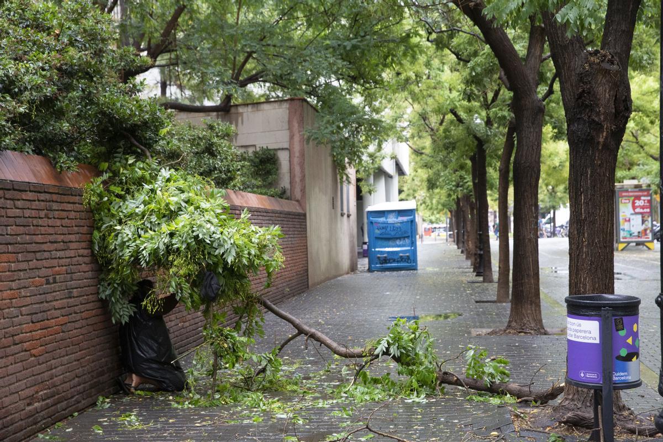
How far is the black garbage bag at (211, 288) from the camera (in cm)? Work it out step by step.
Edges: (212, 272), (207, 302)
Actual span ≈ 31.8 cm
Span in the image = √((212 − 207)² + (302 − 272)²) = 30 px
Focal length ≈ 680 px
Depth = focal length × actual span ÷ span in the image = 680 × 31.8 ÷ 30 = 720.8 cm
